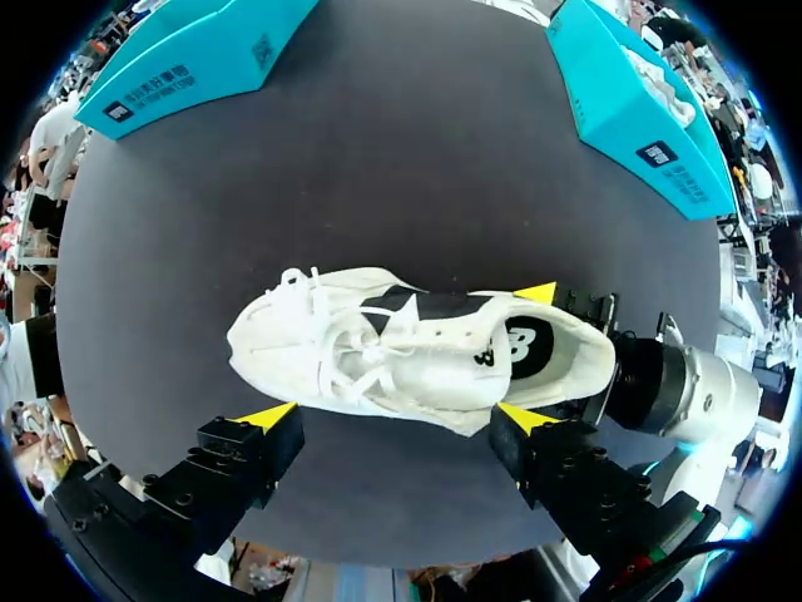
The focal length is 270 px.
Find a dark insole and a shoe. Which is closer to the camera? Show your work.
Dark insole: at (531, 348), depth ≈ 20.3 cm
Shoe: at (414, 351), depth ≈ 14.7 cm
Compare the depths: 14.7 < 20.3
Closer: shoe
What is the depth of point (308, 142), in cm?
21.9
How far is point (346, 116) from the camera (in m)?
0.219
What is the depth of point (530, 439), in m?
0.074
